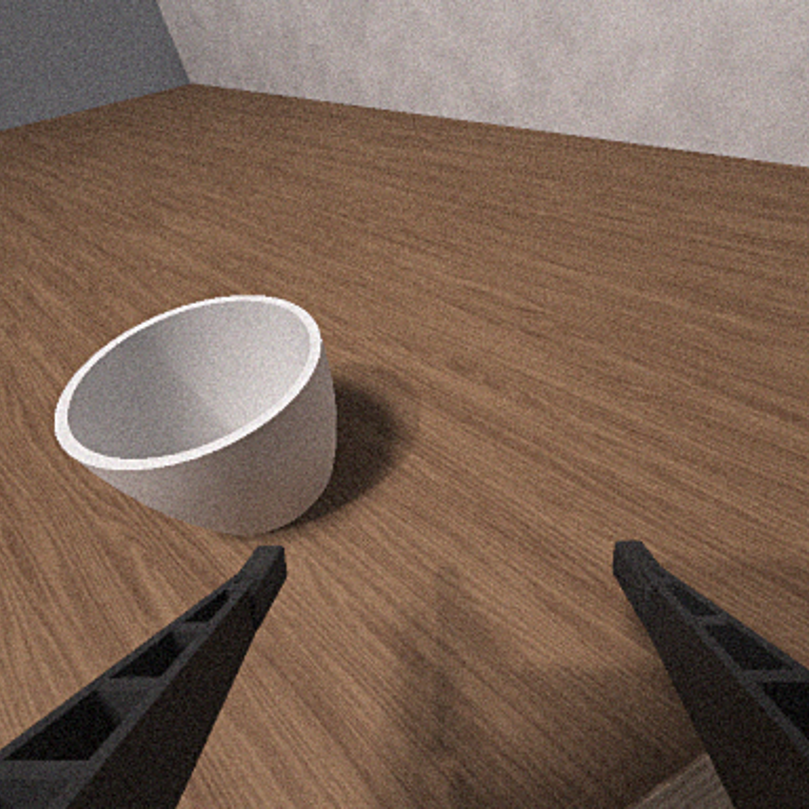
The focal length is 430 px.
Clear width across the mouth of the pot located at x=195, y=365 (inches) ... 4.0
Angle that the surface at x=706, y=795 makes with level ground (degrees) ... 0
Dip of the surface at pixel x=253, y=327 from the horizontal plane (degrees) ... 86
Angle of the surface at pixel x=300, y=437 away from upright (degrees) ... 6
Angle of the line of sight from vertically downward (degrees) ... 44
